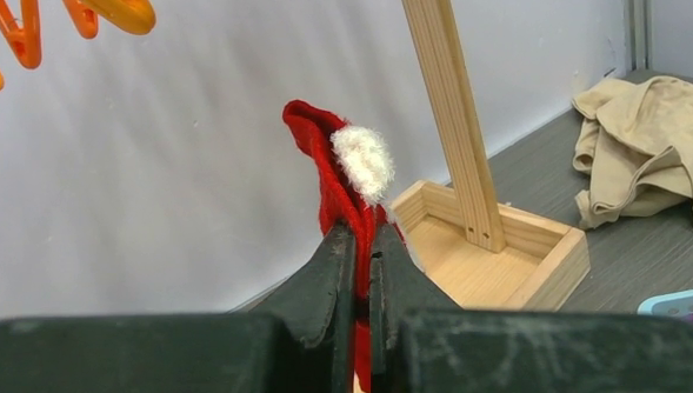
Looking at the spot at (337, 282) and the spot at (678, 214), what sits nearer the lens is the spot at (337, 282).
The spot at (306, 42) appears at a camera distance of 60.5 cm.
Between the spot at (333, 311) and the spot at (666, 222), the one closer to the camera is the spot at (333, 311).
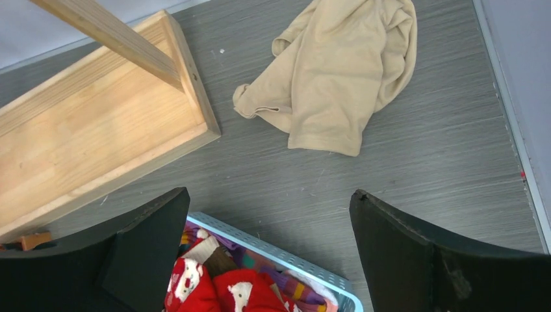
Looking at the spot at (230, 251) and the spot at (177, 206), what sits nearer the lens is the spot at (177, 206).
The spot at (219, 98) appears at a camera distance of 49.2 cm.
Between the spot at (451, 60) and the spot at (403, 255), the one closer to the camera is the spot at (403, 255).
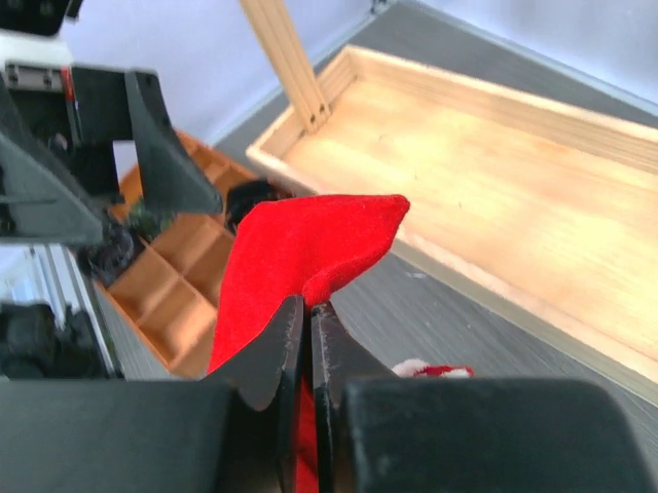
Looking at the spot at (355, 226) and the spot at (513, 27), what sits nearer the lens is the spot at (355, 226).
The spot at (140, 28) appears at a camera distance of 66.0 cm.
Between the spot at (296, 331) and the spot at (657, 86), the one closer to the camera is the spot at (296, 331).
